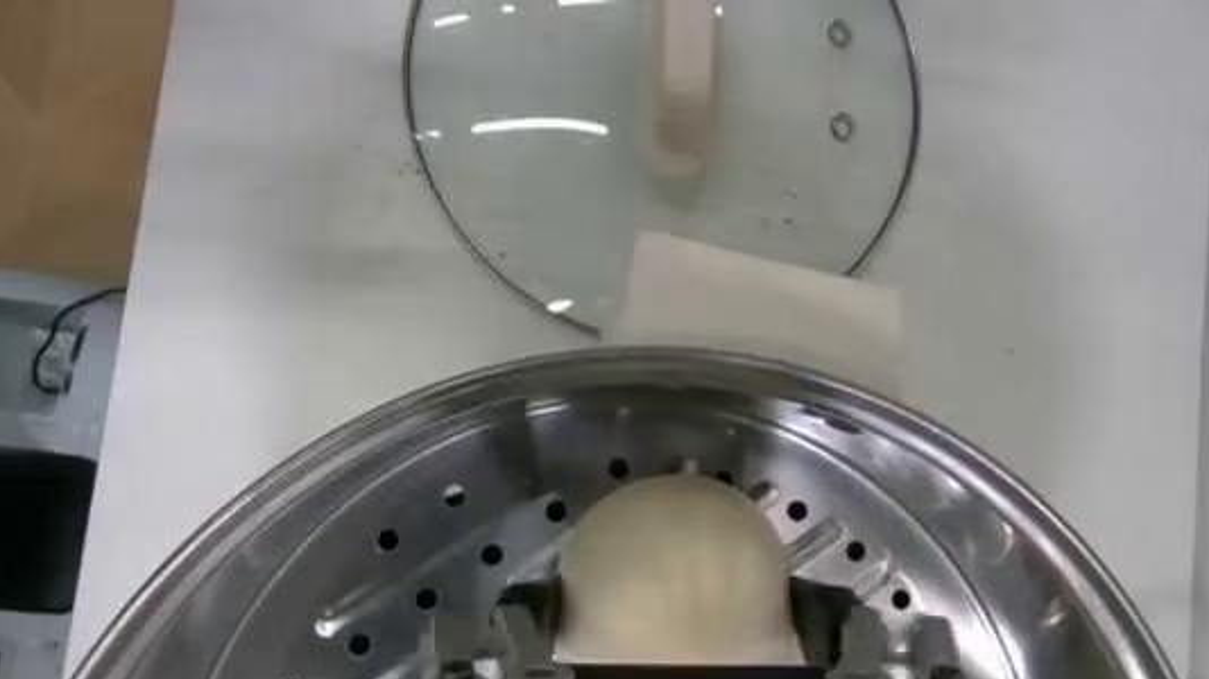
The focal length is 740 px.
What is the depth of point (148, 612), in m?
0.214
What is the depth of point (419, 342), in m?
0.384
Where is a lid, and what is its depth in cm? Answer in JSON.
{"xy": [702, 121], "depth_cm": 36.0}
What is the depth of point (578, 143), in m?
0.398
